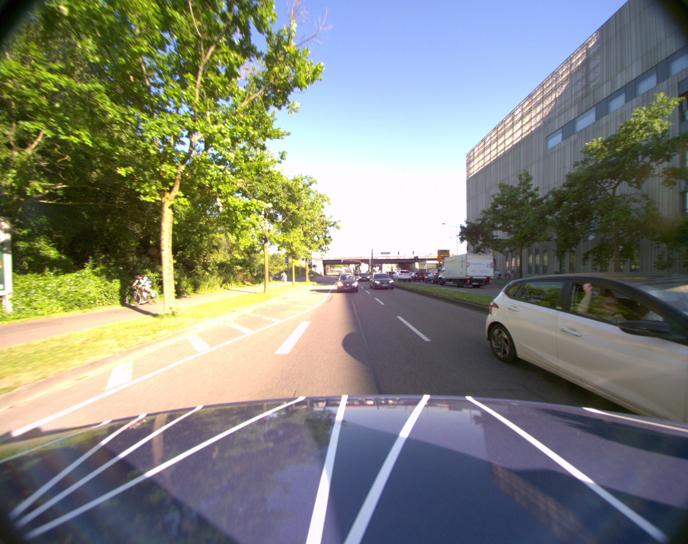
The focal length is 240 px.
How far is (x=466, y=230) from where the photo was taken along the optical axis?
115 ft

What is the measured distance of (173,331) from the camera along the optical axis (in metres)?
6.86

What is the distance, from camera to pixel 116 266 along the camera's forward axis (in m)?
13.1

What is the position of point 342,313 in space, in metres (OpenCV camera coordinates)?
(-0.13, 1.61, 10.17)

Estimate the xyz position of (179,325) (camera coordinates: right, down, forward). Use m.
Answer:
(-5.21, 1.58, 7.57)

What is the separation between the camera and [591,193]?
1714 cm

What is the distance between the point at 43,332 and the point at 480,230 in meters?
40.7

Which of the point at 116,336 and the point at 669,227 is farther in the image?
the point at 669,227

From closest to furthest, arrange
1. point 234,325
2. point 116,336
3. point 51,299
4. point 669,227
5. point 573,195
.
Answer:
point 116,336, point 234,325, point 51,299, point 669,227, point 573,195

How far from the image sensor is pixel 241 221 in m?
10.4

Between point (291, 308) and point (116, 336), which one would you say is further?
point (291, 308)

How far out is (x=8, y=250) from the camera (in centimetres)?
884

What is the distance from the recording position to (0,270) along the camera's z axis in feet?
28.4

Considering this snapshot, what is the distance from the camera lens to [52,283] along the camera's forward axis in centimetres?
1024

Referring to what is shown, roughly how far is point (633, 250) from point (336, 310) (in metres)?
25.4

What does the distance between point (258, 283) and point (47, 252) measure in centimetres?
1974

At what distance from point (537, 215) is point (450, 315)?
716 inches

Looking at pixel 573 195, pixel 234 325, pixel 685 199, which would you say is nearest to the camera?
pixel 234 325

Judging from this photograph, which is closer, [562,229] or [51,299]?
[51,299]

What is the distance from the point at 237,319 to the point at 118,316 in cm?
474

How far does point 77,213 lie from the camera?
12358 mm

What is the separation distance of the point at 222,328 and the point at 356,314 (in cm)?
475

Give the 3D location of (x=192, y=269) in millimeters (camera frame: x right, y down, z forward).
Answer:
(-12153, -390, 19256)
